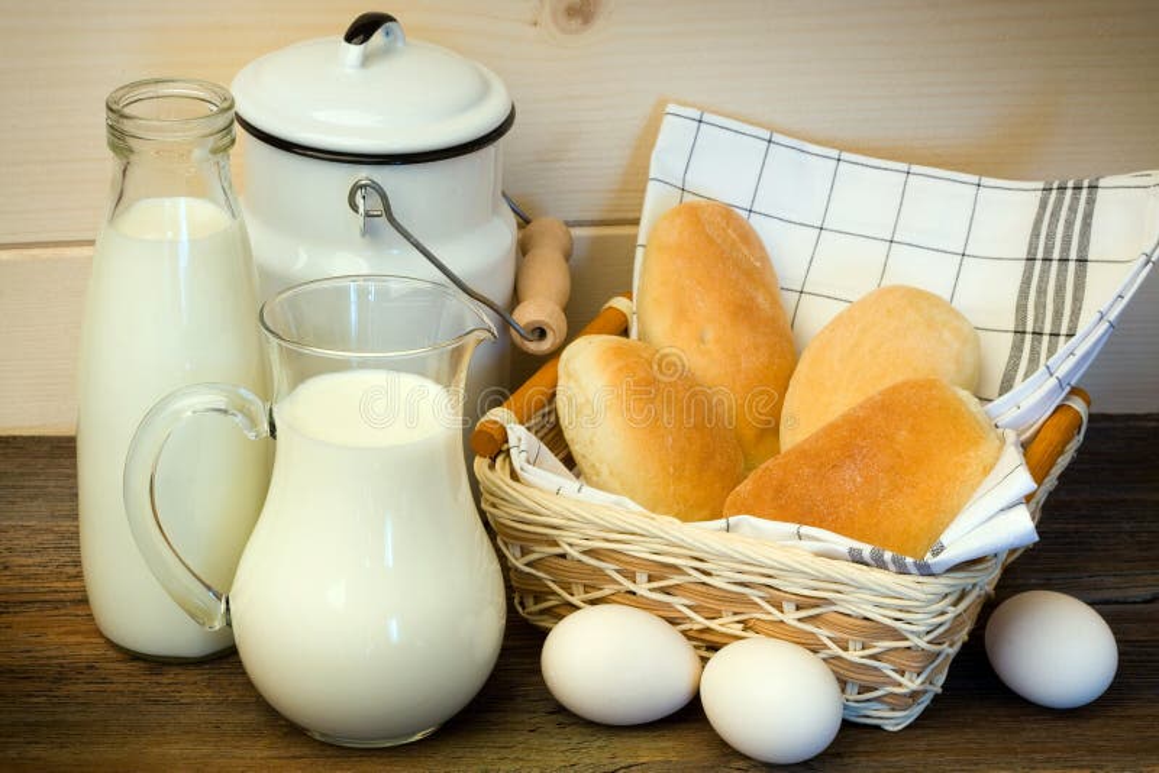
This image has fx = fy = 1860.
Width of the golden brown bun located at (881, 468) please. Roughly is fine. 62 mm
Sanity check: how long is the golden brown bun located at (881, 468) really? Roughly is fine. 110 mm
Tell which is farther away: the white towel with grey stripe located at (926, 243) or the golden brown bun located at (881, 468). the white towel with grey stripe
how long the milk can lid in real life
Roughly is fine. 112 mm
